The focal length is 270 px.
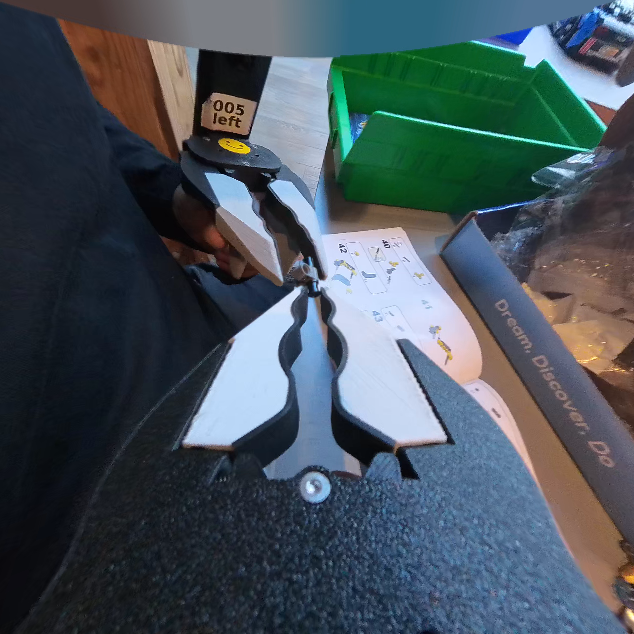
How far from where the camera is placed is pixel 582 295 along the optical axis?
23.7 centimetres

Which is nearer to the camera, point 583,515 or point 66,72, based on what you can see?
point 66,72

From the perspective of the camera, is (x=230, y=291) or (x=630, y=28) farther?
(x=630, y=28)

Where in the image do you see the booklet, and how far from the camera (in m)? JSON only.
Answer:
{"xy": [394, 284], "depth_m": 0.267}

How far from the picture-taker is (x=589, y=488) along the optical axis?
8.82 inches

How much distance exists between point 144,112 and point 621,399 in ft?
2.89

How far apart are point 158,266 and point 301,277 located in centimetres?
12.6

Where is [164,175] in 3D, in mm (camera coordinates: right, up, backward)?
(-144, 134, -250)

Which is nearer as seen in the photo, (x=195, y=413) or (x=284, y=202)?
(x=195, y=413)

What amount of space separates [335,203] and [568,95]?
323 mm

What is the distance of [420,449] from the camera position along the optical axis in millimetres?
63

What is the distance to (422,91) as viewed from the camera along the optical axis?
0.38 meters

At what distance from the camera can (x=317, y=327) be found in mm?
244

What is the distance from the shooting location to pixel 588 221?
0.684 feet

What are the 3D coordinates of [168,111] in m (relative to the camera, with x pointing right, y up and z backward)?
(-0.325, 0.452, -0.585)

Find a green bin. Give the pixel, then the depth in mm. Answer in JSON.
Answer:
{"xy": [446, 137], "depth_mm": 248}

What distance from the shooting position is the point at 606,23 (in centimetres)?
44.3

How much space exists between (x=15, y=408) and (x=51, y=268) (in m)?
0.06

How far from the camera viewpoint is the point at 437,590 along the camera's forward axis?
0.04m
